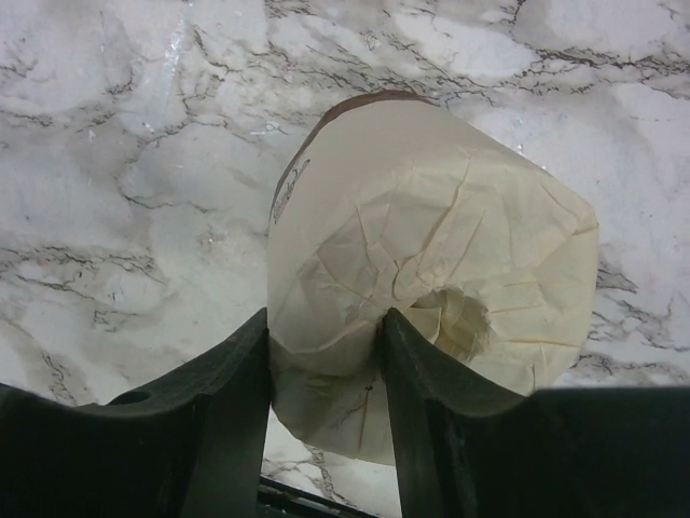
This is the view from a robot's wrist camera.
> If you cropped rows off the top of the photo one at a time, which of the white roll at [405, 210] or the marble at [156, 118] would disappear first?
the marble
> To make the marble at [156, 118] as far from the camera as the white roll at [405, 210], which way would the marble at [156, 118] need to move, toward the camera or away from the camera?
toward the camera
> Which object has less sideways clearance from the picture's left border, the white roll at [405, 210] or the marble at [156, 118]?
the marble
> If the camera were centred on the marble at [156, 118] and should pan to centre the white roll at [405, 210], which pan direction would be an error, left or right?
left
> A curtain is raised over the photo from its bottom edge. Which of the marble at [156, 118] or the white roll at [405, 210] gets covered first?
the white roll
